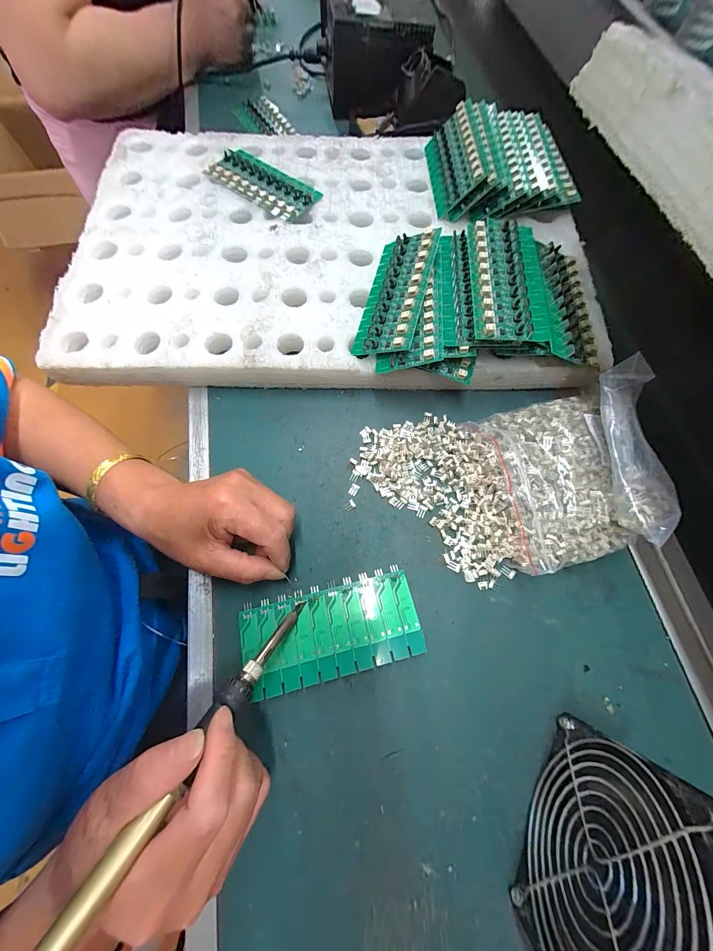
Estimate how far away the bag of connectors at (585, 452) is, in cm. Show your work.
Edge pixels: (467, 430), (651, 370)
Physical span ≈ 16.4 cm
Apparent span = √((651 − 467)² + (430 − 370)²) = 194 px
Focal length ≈ 310 px
Depth = focal length × physical span / apparent span = 310 × 16.4 / 194 = 26.2 cm
